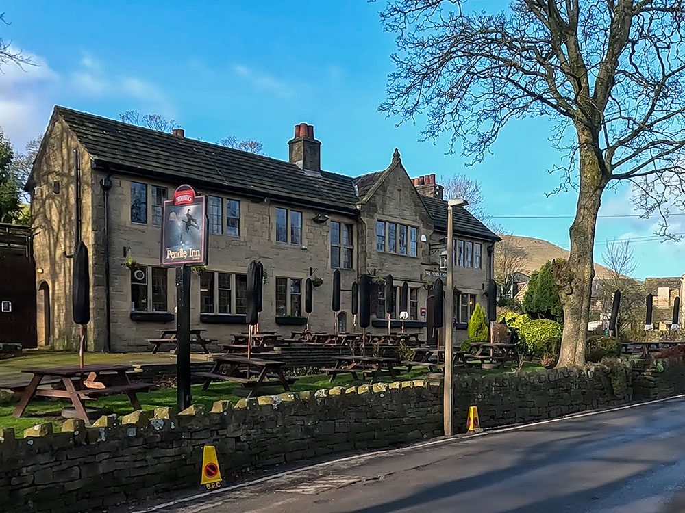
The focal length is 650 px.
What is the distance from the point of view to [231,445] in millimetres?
9141

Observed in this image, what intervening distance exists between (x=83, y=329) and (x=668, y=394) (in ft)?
56.8

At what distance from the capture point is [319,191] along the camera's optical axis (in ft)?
95.2

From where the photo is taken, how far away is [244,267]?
2514 cm

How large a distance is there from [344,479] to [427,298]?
80.7 feet

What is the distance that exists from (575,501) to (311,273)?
814 inches

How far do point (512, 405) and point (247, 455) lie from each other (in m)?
7.16

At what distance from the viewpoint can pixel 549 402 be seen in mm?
15344

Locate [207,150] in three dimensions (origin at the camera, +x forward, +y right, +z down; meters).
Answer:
(26.30, -5.44, -4.30)

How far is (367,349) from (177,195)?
1127 cm

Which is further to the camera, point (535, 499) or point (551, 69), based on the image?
point (551, 69)

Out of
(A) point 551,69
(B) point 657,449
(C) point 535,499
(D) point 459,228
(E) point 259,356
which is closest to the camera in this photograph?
(C) point 535,499

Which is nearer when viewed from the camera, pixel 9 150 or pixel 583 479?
pixel 583 479

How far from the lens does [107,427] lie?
7648 mm

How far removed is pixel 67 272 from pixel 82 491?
16.1 meters

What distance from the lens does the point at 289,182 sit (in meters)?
28.0

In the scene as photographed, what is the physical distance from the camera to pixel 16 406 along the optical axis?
10.7 m

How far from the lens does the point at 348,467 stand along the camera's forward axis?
380 inches

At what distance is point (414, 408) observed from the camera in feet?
40.5

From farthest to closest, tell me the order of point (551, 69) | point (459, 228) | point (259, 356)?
1. point (459, 228)
2. point (551, 69)
3. point (259, 356)

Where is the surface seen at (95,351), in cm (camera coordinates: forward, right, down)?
(2022, -767, 295)

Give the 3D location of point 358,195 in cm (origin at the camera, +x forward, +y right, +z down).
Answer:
(3112, 77, -290)

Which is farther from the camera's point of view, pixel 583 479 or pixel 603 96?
pixel 603 96
